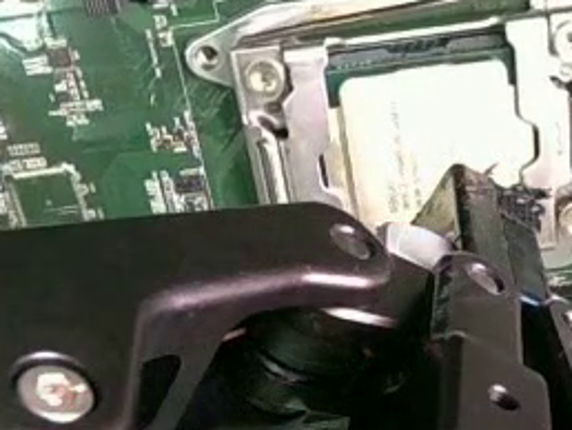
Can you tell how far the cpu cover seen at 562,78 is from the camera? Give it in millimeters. 199 mm from the camera.
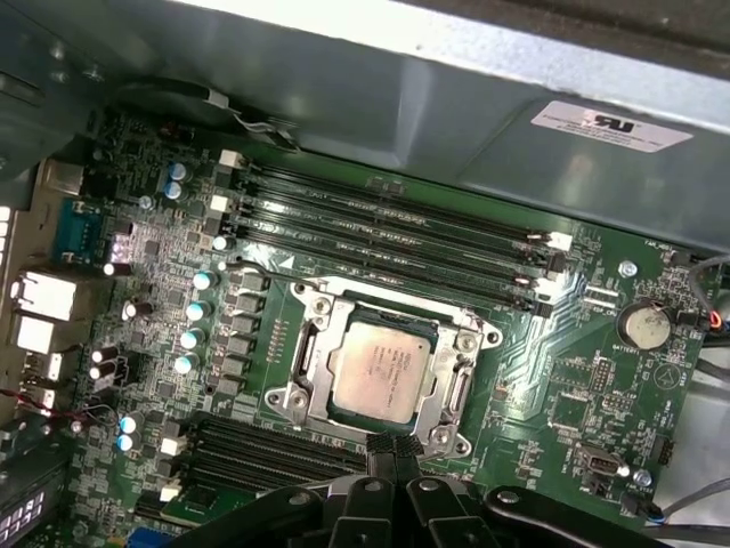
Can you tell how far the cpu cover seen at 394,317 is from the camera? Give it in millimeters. 211 mm from the camera.
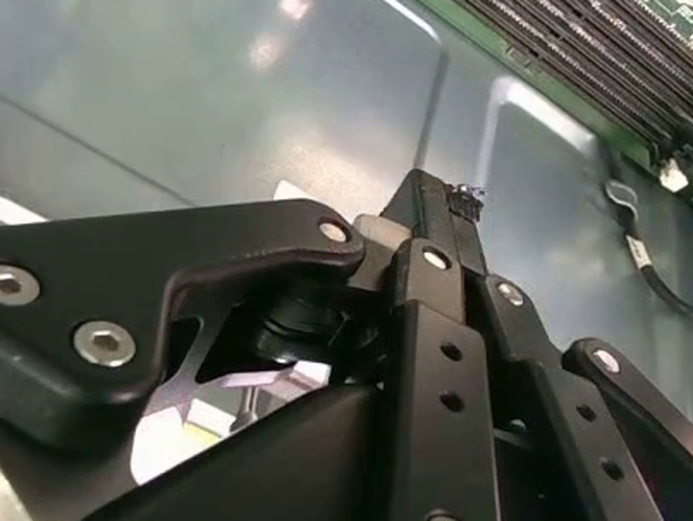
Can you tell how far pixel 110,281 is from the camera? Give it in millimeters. 82 mm from the camera.
